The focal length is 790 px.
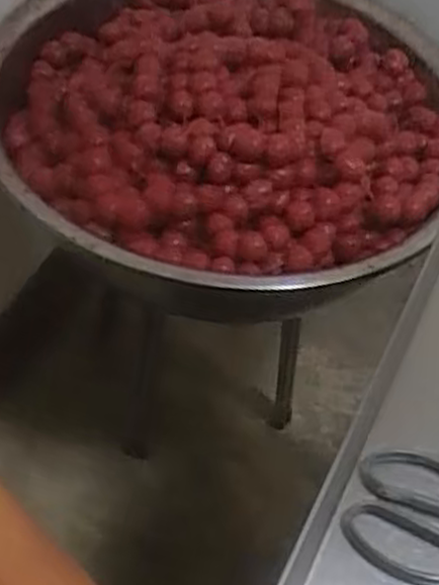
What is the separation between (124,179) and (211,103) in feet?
0.422

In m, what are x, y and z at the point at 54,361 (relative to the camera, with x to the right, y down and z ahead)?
(-0.328, 0.137, 1.575)

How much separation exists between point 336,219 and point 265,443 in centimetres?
60.8

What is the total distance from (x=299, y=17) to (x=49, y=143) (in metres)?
0.394

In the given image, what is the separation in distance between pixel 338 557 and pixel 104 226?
1.585 feet

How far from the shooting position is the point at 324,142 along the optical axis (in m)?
0.953

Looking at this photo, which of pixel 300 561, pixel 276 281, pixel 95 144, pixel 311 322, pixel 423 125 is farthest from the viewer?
pixel 311 322

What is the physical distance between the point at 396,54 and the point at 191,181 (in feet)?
1.199

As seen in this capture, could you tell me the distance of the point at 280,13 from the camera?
1.137 meters

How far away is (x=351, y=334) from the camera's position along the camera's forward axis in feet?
4.737

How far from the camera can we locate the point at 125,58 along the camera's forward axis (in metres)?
0.990

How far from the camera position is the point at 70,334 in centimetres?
157.6

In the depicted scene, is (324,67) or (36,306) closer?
(324,67)

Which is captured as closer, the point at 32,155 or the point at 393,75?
the point at 32,155

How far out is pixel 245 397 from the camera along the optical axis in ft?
4.702

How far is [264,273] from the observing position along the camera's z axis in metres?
0.874

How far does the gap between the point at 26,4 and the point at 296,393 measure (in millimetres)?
763

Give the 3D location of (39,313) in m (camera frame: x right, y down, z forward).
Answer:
(-0.358, 0.043, 1.591)

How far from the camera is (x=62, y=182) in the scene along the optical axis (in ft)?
3.060

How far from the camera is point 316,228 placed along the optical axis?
917 millimetres

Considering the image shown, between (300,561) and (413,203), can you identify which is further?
(413,203)

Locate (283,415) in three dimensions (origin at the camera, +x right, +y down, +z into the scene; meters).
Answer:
(0.114, 0.220, 1.397)

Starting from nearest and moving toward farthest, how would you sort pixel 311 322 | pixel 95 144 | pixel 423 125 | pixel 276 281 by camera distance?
pixel 276 281, pixel 95 144, pixel 423 125, pixel 311 322
